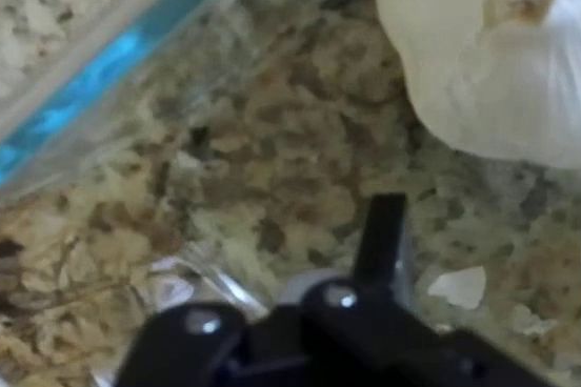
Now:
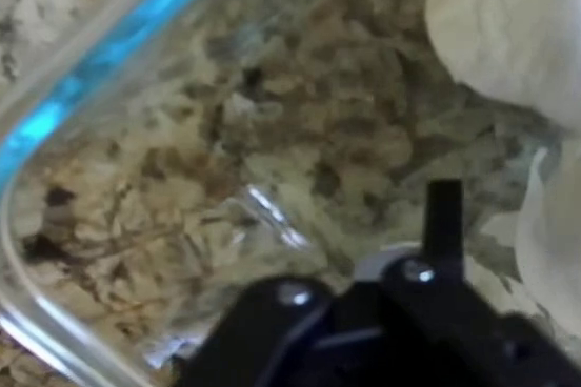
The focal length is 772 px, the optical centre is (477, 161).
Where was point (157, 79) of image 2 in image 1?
[107, 135]
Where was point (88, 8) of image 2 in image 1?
[40, 65]
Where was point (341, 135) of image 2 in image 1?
[286, 192]
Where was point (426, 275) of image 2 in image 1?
on the gripper
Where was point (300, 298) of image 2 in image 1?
on the gripper
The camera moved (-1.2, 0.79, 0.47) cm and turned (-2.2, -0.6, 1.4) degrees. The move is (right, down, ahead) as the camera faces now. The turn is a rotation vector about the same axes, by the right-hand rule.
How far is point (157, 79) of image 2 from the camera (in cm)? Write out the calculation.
Match in image 1: (107, 135)
Lens distortion: small
Without the rotation = (107, 135) rotated by (2.2, 0.6, -1.4) degrees = (115, 114)
Shift in x = 115 - 157 = -42 px
Pixels from centre = 115 - 477 = -362 px
Depth = (focal length × move right - pixels from centre × move ahead) / shift = (772 × (-1.2) - (-362) × 0.47) / (-42) = (-926.4 - (-170.14)) / (-42) = -756.26 / (-42) = 18.0 cm
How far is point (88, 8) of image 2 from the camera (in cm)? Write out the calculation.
Match in image 1: (40, 65)
Lens distortion: small
Without the rotation = (40, 65) rotated by (2.2, 0.6, -1.4) degrees = (46, 46)
Shift in x = 46 - 88 = -42 px
Pixels from centre = 46 - 477 = -431 px
Depth = (focal length × move right - pixels from centre × move ahead) / shift = (772 × (-1.2) - (-431) × 0.47) / (-42) = (-926.4 - (-202.57)) / (-42) = -723.83 / (-42) = 17.2 cm
